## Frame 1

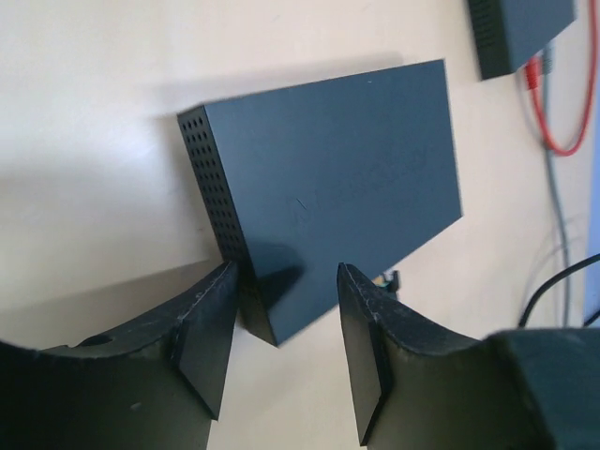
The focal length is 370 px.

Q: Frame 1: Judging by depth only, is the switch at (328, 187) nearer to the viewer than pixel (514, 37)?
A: Yes.
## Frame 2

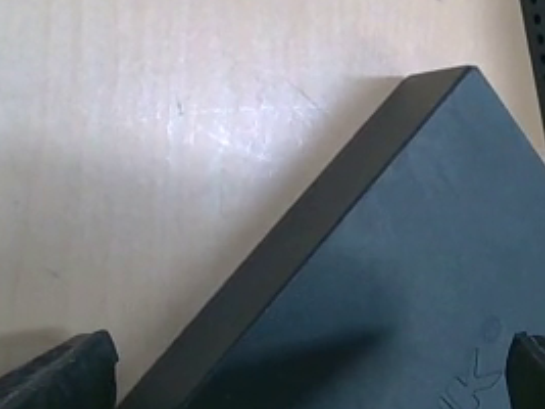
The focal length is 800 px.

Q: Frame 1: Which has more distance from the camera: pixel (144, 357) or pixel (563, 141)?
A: That would be pixel (563, 141).
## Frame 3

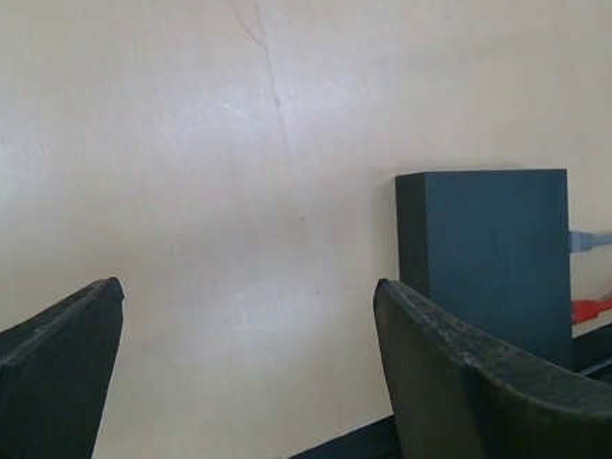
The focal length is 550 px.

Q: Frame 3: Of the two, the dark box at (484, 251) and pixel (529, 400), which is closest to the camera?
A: Pixel (529, 400), it seems.
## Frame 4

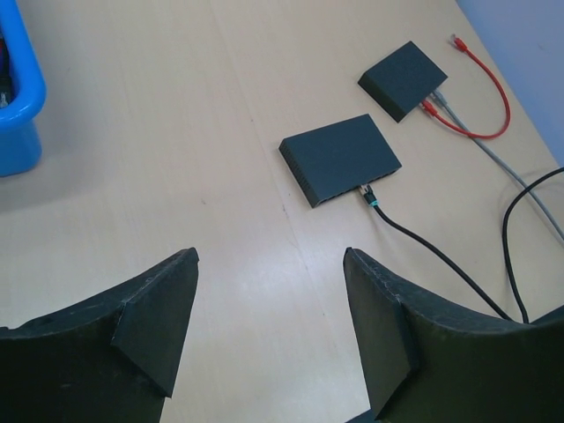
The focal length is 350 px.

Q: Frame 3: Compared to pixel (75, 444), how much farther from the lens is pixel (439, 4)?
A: It's 7.7 inches farther away.
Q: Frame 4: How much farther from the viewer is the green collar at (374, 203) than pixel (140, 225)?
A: Roughly 3.7 inches.
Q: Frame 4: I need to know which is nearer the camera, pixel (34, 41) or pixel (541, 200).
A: Pixel (34, 41) sits closer.
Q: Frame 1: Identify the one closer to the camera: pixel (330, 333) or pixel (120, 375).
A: Pixel (120, 375) is the nearer one.
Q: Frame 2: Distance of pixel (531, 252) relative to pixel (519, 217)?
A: Estimated: 0.3 inches.
